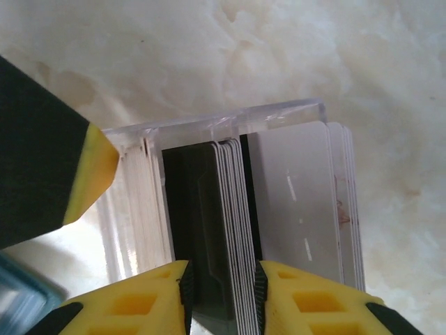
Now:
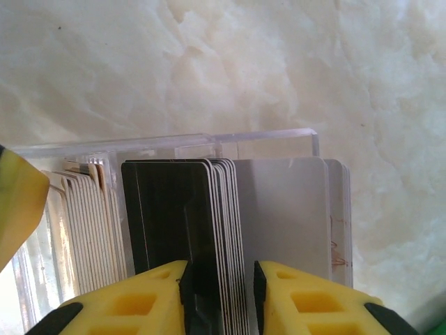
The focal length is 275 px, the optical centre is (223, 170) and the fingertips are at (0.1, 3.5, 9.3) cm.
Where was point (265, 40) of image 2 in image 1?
[313, 25]
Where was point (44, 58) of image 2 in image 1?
[132, 65]
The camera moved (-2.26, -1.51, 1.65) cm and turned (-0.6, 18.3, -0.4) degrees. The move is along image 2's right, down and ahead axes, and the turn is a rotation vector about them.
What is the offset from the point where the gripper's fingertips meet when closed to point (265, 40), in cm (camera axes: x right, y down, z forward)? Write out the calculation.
In image 1: (313, 25)
Lens distortion: small
Without the rotation = (313, 25) rotated by (0.6, -18.3, 0.4) degrees = (223, 29)
Disparity in x = 223 - 265 = -42 px
Pixels from centre = 223 - 223 = 0 px
Depth = (focal length · move right - pixels from centre · move ahead) / disparity = (275 · (-2.26) - 0 · 1.65) / (-42) = (-621.5 - 0) / (-42) = -621.5 / (-42) = 14.8 cm
Right of the camera = (x - centre x) · depth / focal length = (265 - 223) · 14.8 / 275 = 2.3 cm
Down from the camera = (y - centre y) · depth / focal length = (40 - 170) · 14.8 / 275 = -7.0 cm
Offset = (right, down, depth) - fingertips = (2.3, -7.0, 14.8) - (0.1, 3.5, 9.3) = (2.2, -10.5, 5.5) cm
Between the fingers? no
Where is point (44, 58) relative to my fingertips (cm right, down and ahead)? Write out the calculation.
In image 1: (132, 65)
Lens distortion: small
Without the rotation = (132, 65) rotated by (0.6, -18.3, 0.4) degrees = (19, 41)
Disparity in x = 19 - 44 = -25 px
Pixels from centre = 19 - 223 = -204 px
Depth = (focal length · move right - pixels from centre · move ahead) / disparity = (275 · (-2.26) - (-204) · 1.65) / (-25) = (-621.5 - (-336.6)) / (-25) = -284.9 / (-25) = 11.4 cm
Right of the camera = (x - centre x) · depth / focal length = (44 - 223) · 11.4 / 275 = -7.4 cm
Down from the camera = (y - centre y) · depth / focal length = (58 - 170) · 11.4 / 275 = -4.6 cm
Offset = (right, down, depth) - fingertips = (-7.4, -4.6, 11.4) - (0.1, 3.5, 9.3) = (-7.5, -8.1, 2.1) cm
Between the fingers? no
